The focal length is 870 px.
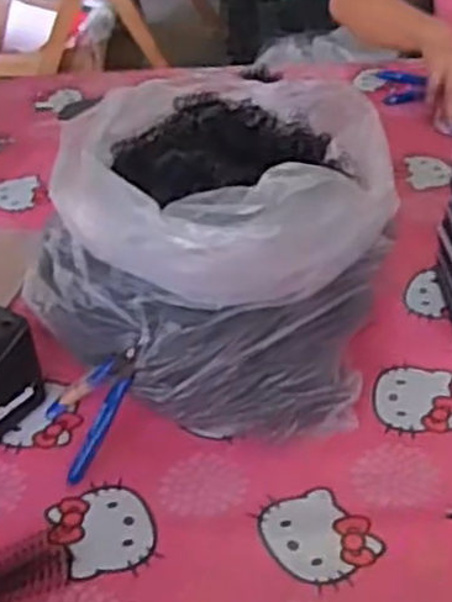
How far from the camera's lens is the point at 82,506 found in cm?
67.4

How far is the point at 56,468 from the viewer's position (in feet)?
2.336

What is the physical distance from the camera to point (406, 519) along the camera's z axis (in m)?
0.642

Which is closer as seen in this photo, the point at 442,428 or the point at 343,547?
the point at 343,547

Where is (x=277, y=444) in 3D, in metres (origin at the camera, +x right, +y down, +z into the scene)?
(0.042, 0.118, 0.711)

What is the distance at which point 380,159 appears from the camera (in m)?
0.801

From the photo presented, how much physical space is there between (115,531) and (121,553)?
22mm

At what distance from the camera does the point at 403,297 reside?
86.6cm

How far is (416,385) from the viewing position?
75.7cm

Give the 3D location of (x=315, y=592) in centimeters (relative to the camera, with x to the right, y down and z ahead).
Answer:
(6.2, 20.2, 60.0)

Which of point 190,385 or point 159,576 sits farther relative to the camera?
point 190,385

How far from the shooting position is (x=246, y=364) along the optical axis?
2.305ft

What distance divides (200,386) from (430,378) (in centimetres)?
21.4

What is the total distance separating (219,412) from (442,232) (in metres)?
0.301

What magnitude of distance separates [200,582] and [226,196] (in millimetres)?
286

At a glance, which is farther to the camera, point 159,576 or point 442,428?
point 442,428

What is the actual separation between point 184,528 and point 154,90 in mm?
413

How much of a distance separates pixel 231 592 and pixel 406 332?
0.319 metres

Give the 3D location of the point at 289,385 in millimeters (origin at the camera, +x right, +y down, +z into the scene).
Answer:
(51, 68, 696)

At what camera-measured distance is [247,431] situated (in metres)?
0.734

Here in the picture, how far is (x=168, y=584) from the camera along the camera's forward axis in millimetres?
614
